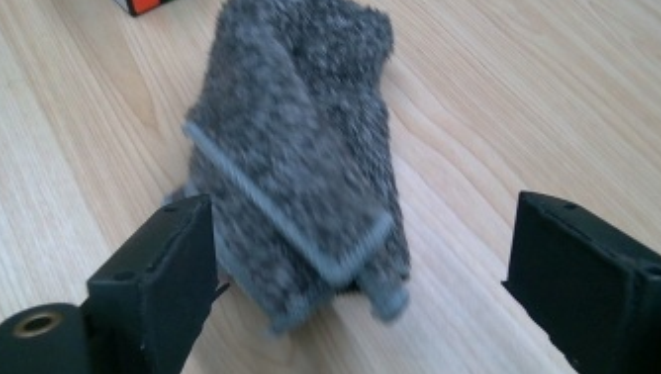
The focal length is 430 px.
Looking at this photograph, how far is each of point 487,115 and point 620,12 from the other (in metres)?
0.157

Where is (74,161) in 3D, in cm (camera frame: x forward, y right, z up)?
(18.1, -10.9, 1.1)

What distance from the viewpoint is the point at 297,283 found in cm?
13.9

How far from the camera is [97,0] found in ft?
0.746

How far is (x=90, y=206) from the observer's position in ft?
0.569

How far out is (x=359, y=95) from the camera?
19.2cm

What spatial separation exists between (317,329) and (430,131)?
0.375ft

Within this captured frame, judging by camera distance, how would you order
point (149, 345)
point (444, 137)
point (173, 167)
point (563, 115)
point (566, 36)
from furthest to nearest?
1. point (566, 36)
2. point (563, 115)
3. point (444, 137)
4. point (173, 167)
5. point (149, 345)

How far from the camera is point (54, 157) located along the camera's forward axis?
18.1 centimetres

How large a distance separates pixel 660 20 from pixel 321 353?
324 mm

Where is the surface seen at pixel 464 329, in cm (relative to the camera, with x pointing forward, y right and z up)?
(17.5, 5.4, -5.8)

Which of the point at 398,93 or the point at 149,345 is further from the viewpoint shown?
the point at 398,93

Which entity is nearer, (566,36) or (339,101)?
(339,101)

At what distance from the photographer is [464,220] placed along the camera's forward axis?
19.9 centimetres

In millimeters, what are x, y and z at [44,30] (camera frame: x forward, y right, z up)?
(212, -143, 78)

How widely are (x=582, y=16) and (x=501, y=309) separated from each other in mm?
220

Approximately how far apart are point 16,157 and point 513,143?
0.233 meters

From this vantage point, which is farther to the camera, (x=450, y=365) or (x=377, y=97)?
(x=377, y=97)

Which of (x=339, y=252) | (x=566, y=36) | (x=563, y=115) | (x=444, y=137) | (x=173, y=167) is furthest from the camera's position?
(x=566, y=36)

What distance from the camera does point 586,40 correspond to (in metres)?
0.277

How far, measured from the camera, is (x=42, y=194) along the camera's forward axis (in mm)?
172

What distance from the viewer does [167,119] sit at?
19.9 centimetres

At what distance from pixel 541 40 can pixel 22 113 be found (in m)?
0.287
